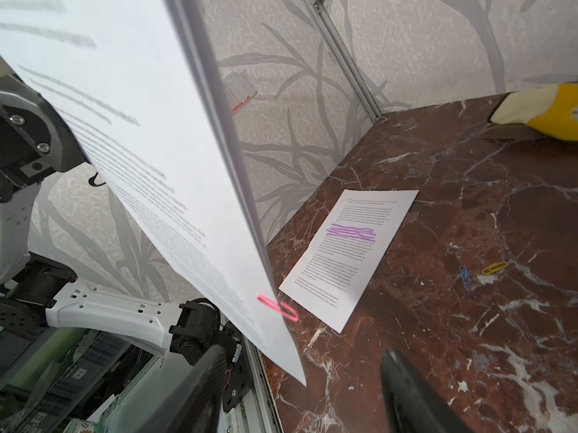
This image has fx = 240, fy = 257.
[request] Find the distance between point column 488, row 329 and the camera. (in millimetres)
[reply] ~265 mm
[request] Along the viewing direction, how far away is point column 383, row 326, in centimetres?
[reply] ~35.3 cm
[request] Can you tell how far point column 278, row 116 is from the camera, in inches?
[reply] ~30.5 in
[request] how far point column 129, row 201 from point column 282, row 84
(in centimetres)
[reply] ~67.7 cm
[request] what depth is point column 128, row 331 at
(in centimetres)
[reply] ~43.5 cm
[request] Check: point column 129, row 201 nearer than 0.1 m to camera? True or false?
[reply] false
